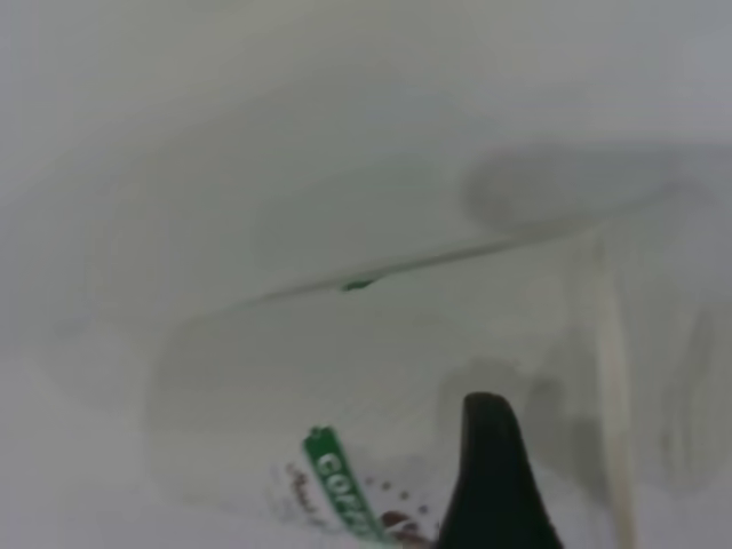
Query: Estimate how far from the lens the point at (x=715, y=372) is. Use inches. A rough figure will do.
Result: 9 in from the camera.
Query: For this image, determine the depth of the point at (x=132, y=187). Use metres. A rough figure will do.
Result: Estimated at 0.26 m.
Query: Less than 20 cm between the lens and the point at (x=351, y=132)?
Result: no
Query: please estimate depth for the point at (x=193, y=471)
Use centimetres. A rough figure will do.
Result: That's 26 cm.
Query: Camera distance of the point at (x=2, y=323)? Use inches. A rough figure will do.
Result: The point at (x=2, y=323) sits about 11 in away.
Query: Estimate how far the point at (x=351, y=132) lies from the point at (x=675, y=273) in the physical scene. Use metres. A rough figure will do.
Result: I get 0.11 m.
